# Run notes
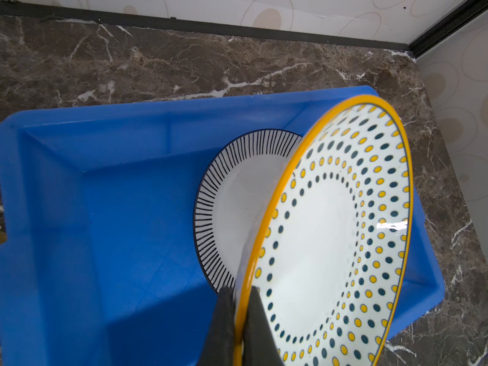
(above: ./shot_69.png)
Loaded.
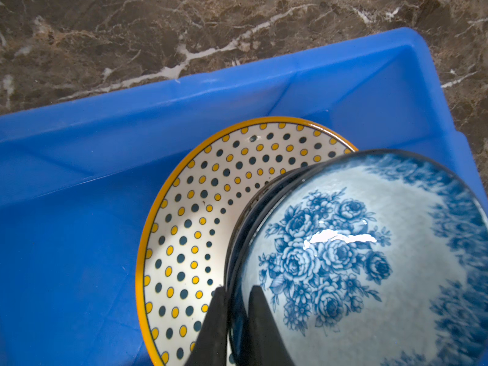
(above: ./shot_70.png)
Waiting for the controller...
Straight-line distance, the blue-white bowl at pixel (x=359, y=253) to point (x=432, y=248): 3.3 cm.
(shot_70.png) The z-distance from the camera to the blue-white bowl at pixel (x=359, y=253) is 12.5 cm.
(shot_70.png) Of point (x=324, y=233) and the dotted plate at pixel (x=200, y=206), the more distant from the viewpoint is the dotted plate at pixel (x=200, y=206).
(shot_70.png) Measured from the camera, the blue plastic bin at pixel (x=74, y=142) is 10.5 cm away.
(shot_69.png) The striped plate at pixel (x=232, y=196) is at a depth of 23.9 cm.
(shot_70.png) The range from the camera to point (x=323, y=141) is 17.0 cm.
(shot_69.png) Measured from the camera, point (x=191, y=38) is 29.7 cm away.
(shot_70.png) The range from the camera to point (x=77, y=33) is 18.4 cm.
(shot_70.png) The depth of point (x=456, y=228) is 9.6 cm.
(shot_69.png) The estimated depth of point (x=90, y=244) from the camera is 20.3 cm.
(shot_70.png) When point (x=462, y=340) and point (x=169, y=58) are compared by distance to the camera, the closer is point (x=462, y=340).
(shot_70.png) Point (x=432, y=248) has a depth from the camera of 10.6 cm.
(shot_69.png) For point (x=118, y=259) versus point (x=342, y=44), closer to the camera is point (x=118, y=259).
